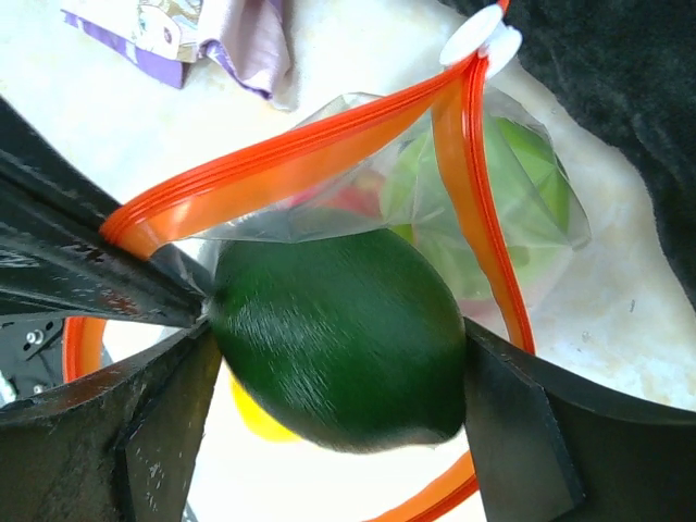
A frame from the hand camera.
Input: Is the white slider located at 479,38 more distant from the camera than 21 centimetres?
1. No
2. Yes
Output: 1.
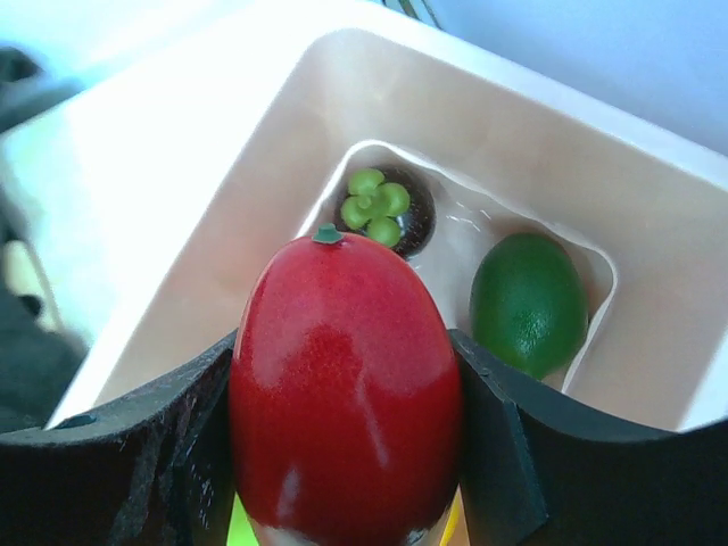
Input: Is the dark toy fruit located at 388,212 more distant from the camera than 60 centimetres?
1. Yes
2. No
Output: 2.
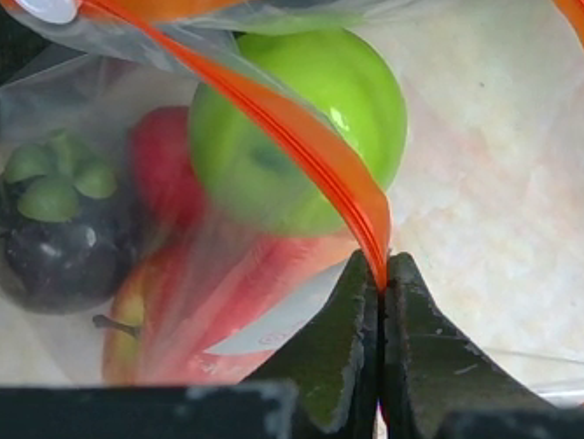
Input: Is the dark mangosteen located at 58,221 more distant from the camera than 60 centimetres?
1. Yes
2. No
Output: 2.
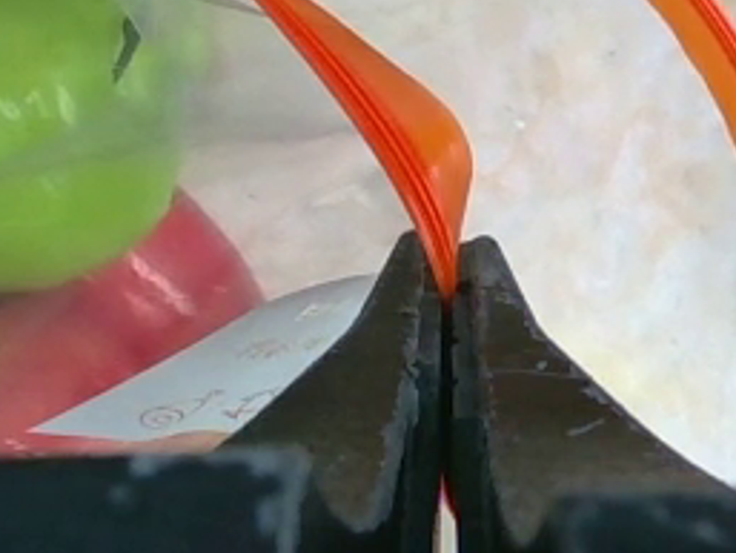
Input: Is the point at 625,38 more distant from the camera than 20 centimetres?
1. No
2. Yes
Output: 2.
